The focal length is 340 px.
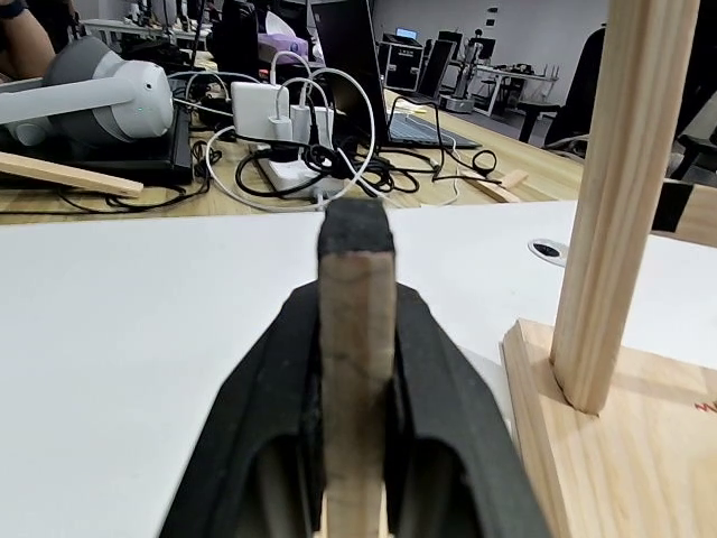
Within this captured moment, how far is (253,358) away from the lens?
0.215 ft

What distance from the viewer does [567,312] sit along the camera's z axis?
6.80 inches

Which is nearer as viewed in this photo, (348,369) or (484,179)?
(348,369)

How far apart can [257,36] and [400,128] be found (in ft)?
1.515

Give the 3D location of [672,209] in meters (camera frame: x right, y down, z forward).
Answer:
(0.133, -0.029, 0.142)

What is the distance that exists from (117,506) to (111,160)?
1.254 feet

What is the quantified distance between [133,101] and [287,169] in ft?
0.584

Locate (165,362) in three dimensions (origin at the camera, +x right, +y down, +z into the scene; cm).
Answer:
(-11.2, 5.0, 20.1)

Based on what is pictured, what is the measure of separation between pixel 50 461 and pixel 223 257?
0.178 m

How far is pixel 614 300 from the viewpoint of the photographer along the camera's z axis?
5.82 inches

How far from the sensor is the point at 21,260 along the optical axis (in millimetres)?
255

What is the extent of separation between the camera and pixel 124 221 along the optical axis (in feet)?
1.053

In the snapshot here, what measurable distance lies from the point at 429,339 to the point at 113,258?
294 mm

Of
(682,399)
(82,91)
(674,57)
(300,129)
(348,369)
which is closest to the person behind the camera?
(348,369)

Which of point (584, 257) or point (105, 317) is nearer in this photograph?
point (584, 257)

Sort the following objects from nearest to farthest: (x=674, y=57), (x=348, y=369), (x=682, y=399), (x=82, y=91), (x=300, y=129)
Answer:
1. (x=348, y=369)
2. (x=674, y=57)
3. (x=682, y=399)
4. (x=82, y=91)
5. (x=300, y=129)

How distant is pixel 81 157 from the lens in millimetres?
383

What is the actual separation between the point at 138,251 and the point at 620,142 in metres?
0.324

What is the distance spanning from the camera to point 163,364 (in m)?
0.199

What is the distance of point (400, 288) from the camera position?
8.3 cm

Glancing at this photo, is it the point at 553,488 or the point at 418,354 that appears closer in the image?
the point at 418,354

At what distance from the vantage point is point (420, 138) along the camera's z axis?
29.98 inches

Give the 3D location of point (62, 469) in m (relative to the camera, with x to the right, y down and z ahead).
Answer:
(-0.129, 0.085, 0.148)
